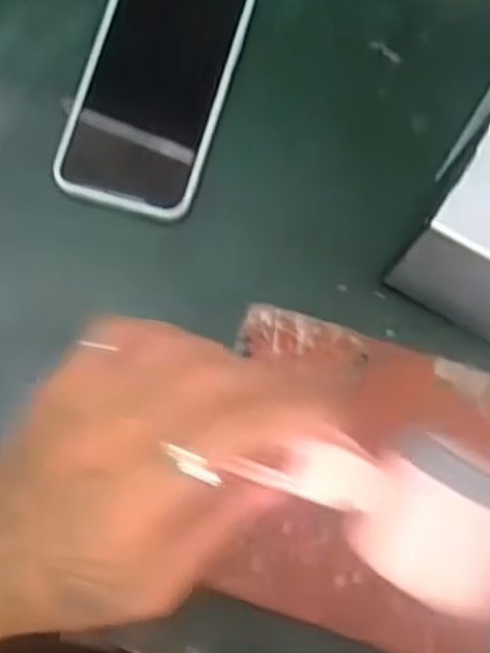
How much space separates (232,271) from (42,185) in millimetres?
110

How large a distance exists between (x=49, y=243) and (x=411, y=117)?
201mm

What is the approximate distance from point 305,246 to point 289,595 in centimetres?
18.1

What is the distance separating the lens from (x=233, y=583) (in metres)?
0.333

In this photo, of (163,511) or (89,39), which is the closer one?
(163,511)

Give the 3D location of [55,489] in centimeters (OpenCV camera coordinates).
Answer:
(-6.6, 5.7, 26.0)

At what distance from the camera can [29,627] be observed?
11.41 inches

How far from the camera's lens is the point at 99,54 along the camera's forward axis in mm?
424

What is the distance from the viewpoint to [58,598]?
0.277m

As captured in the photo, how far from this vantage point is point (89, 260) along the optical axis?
40.7 cm

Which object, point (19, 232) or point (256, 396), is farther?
point (19, 232)

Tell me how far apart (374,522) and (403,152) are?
21.3 cm

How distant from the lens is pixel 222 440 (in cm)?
27.9

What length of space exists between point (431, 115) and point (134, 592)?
0.293 meters

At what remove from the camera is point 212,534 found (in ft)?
0.963

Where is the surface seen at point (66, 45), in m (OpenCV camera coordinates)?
(-0.098, -0.152, 0.427)

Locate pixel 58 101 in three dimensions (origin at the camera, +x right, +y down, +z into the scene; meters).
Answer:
(-0.101, -0.120, 0.418)

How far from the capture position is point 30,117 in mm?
417

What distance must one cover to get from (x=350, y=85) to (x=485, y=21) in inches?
2.94

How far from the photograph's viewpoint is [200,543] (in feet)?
0.954

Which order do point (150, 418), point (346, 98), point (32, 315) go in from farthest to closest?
point (346, 98) > point (32, 315) > point (150, 418)

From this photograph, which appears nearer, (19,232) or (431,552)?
(431,552)

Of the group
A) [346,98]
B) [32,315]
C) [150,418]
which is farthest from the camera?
[346,98]
